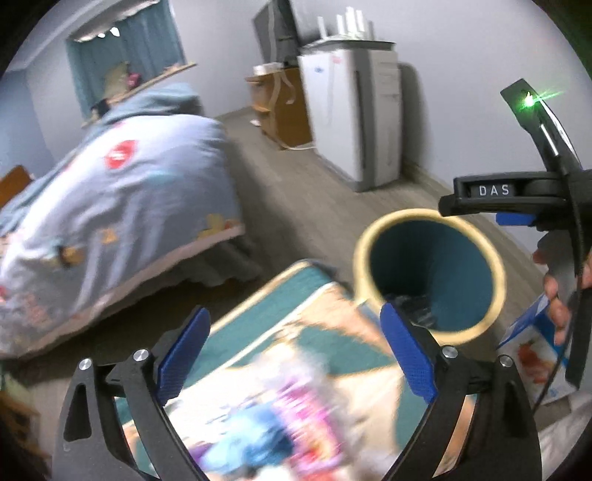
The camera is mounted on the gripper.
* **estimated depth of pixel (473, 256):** 33.0cm.
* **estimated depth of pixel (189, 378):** 27.2cm.
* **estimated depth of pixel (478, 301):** 30.4cm.
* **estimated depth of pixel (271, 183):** 105.3cm.
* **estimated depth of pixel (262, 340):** 30.4cm.
